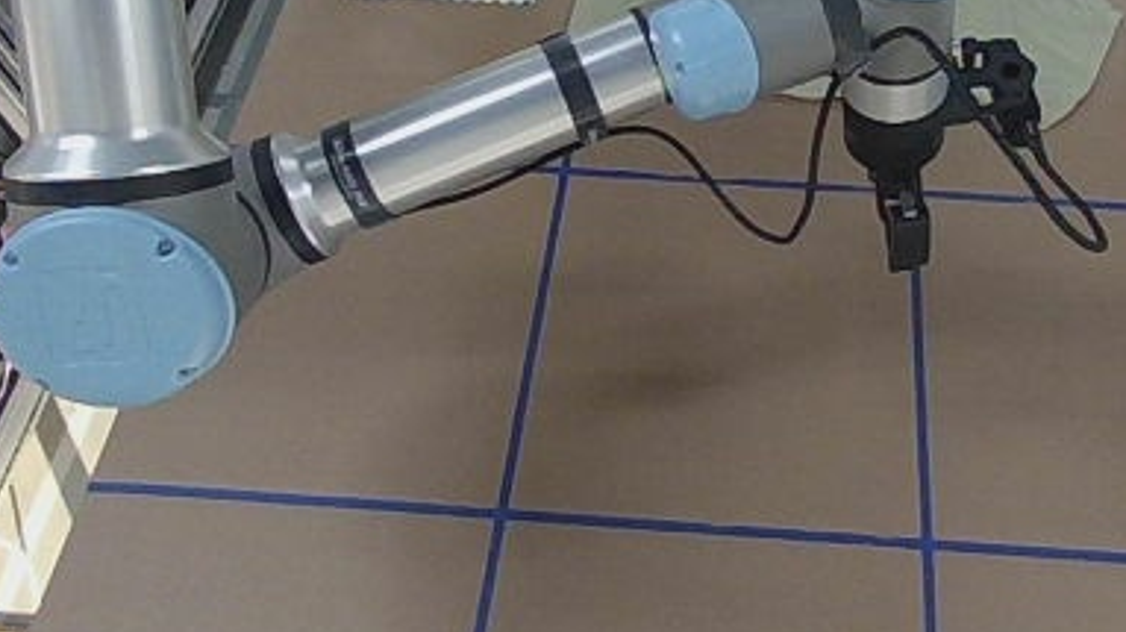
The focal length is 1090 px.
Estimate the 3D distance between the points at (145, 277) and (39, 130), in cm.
10.0
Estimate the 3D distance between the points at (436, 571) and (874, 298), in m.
0.51
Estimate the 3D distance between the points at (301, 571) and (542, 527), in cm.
22.0
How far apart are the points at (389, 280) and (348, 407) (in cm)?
14.8
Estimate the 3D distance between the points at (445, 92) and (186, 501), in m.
0.55
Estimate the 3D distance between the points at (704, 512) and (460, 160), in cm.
45.3
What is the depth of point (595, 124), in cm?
76.9
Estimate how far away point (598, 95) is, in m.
0.76
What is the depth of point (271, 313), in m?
1.15
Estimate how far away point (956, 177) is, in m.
1.25
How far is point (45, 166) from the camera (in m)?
0.57
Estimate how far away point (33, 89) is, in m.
0.58
